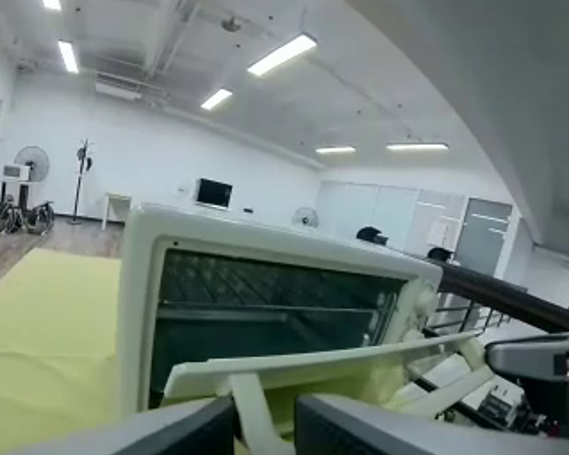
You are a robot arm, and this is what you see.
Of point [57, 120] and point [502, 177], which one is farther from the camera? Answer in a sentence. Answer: Point [57, 120] is further away.
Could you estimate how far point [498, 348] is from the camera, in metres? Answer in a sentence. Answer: It's roughly 0.20 m from the lens.
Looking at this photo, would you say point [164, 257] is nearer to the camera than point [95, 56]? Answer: Yep.
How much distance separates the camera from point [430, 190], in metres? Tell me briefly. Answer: Looks like 5.34 m.
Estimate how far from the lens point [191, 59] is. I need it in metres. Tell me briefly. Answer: About 4.51 m from the camera.
